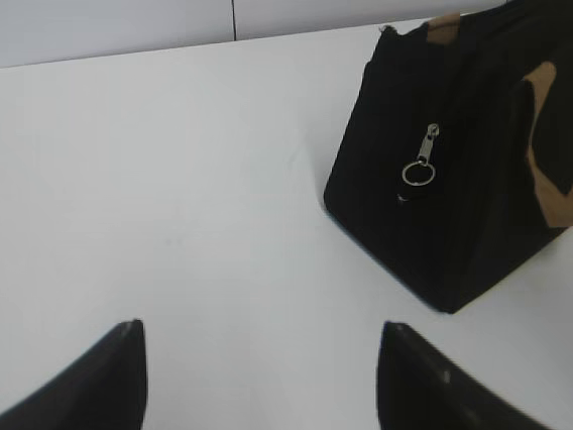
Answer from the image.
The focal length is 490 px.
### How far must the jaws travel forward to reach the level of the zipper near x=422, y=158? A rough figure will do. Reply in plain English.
Moving straight along its axis, the tool tip reaches the level of the zipper near x=422, y=158 after 0.27 meters.

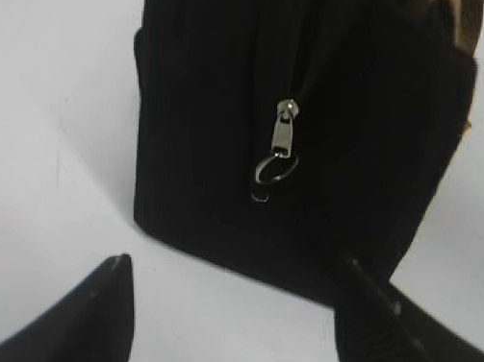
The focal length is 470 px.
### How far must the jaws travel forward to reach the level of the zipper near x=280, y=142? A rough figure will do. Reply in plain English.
Moving straight along its axis, the tool tip reaches the level of the zipper near x=280, y=142 after 0.10 meters.

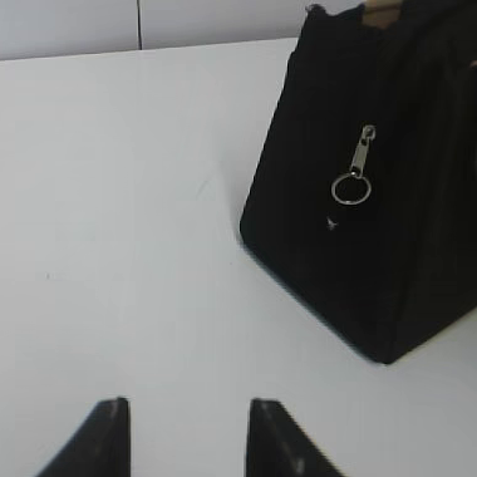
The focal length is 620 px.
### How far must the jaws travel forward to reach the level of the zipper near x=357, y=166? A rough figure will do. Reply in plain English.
Moving straight along its axis, the tool tip reaches the level of the zipper near x=357, y=166 after 0.29 meters.

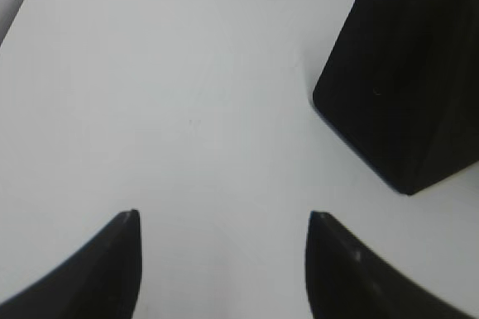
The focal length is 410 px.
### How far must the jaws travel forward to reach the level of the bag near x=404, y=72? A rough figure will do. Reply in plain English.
Moving straight along its axis, the tool tip reaches the level of the bag near x=404, y=72 after 0.27 meters.

